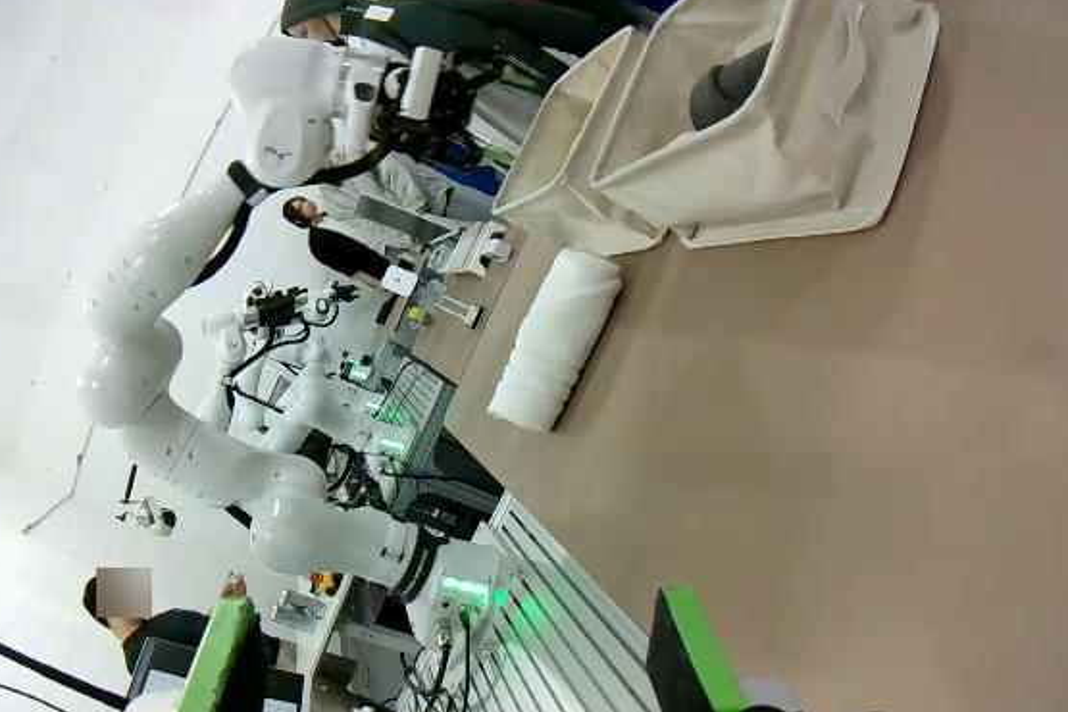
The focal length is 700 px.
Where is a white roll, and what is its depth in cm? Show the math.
Position in the image: (566, 316)
Edge pixels: (516, 423), (595, 256)
Span in pixels = √((595 − 516)² + (423 − 256)²) = 185 px
Real span ≈ 20.3 cm
Depth = focal length × real span / span in pixels = 700 × 20.3 / 185 = 76.8 cm
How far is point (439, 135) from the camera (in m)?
0.741
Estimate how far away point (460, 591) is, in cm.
105.2
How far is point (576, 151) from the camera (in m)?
0.658
